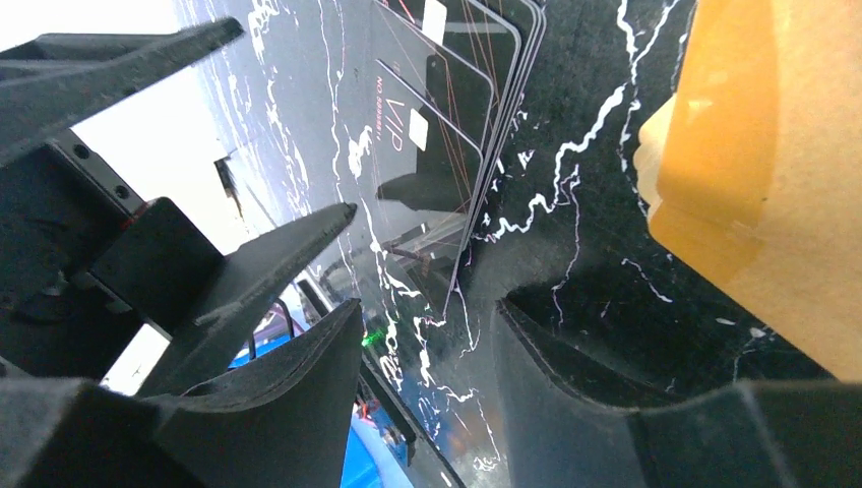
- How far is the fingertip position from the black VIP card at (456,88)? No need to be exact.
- 70 millimetres
